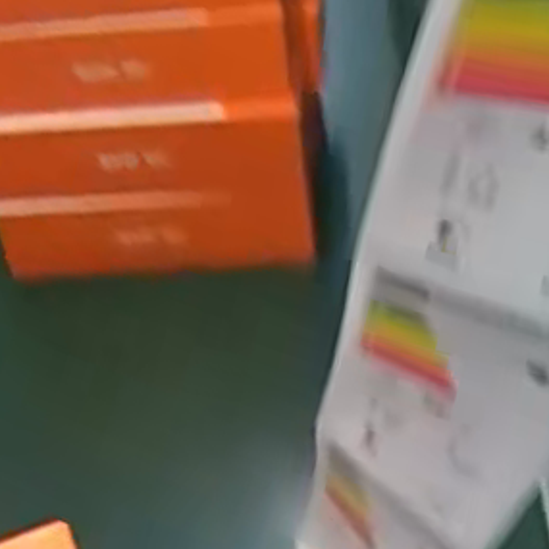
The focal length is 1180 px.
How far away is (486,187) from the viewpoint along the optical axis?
0.209 metres

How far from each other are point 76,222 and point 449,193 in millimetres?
488

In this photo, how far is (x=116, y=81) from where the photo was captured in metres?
0.616

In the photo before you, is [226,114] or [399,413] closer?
[399,413]

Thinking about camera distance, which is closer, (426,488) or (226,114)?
(426,488)

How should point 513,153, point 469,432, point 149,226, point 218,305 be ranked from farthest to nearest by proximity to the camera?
point 218,305, point 149,226, point 469,432, point 513,153

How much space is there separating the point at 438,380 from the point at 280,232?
0.428 m

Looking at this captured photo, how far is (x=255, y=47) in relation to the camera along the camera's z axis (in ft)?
1.958

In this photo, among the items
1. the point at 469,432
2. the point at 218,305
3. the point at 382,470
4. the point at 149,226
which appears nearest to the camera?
the point at 469,432

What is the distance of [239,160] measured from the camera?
647 millimetres

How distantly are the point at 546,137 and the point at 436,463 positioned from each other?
0.387 feet

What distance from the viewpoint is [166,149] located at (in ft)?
2.112

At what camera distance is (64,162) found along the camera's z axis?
654mm

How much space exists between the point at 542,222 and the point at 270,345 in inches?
23.65

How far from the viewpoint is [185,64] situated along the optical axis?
607 millimetres

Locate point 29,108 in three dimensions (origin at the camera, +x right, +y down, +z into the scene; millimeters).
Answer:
(-132, -90, 628)

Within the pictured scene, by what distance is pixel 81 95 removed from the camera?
24.46 inches

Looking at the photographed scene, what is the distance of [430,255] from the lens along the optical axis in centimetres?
22.5

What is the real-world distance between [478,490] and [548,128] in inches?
4.76

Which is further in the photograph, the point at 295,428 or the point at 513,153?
the point at 295,428

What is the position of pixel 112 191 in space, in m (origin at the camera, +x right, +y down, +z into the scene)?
(-0.092, -0.047, 0.665)

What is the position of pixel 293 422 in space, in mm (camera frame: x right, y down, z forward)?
(13, 103, 819)

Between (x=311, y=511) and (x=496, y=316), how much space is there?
154 mm
